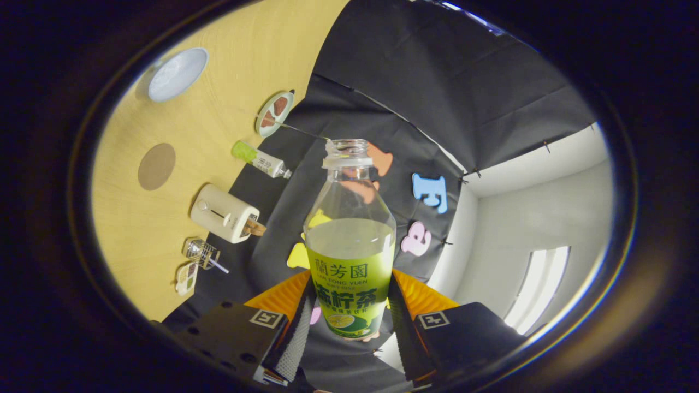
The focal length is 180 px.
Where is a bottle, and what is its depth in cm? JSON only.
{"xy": [350, 221], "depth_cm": 10.2}
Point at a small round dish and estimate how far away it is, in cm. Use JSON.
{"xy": [275, 111], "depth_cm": 55.7}
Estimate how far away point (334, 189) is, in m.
0.108
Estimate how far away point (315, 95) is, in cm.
74.6
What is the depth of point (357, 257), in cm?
9.6
